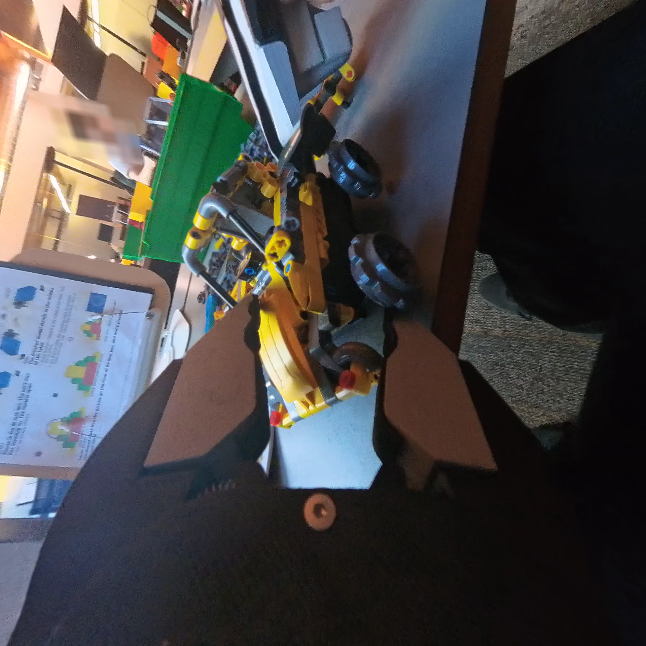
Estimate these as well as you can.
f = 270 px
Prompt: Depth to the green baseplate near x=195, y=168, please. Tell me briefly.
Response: I'd say 42.4 cm.

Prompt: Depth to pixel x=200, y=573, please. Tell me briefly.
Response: I'd say 4.3 cm.

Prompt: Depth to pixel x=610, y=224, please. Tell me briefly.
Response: I'd say 16.9 cm.

